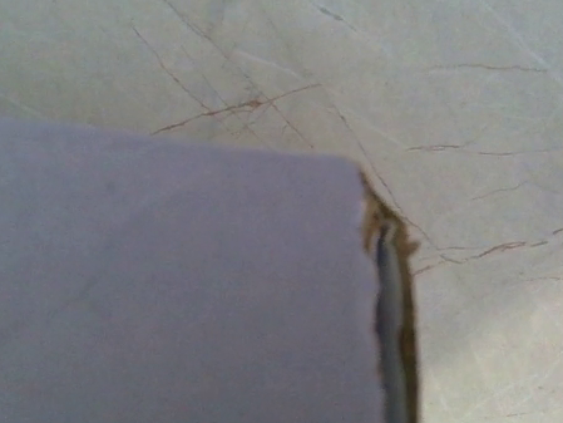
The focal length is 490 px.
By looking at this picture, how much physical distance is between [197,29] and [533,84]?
72mm

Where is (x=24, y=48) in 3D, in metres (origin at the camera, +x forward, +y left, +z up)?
(0.101, 0.052, 0.033)

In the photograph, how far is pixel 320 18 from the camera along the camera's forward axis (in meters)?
0.102

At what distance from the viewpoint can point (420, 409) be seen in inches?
4.96

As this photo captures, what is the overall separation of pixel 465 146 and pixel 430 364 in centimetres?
5.5

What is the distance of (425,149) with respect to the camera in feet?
0.359

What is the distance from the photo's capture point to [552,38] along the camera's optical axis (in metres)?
0.105

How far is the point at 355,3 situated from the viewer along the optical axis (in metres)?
0.102

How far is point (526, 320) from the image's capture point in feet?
0.397

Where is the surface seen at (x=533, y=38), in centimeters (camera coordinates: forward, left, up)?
(10.5, -5.2, 3.6)

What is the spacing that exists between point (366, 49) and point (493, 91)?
2.9 cm

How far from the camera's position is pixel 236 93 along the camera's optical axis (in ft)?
0.345

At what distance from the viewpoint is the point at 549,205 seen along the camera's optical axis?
11.4 cm

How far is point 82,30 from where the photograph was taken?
101mm

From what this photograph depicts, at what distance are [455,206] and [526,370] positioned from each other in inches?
1.95

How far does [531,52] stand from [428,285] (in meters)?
0.055

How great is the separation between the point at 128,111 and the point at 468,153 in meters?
0.074

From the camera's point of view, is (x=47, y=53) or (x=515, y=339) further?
(x=515, y=339)

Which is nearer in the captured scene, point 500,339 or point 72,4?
point 72,4

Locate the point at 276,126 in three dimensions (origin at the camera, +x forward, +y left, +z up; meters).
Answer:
(0.107, 0.001, 0.018)
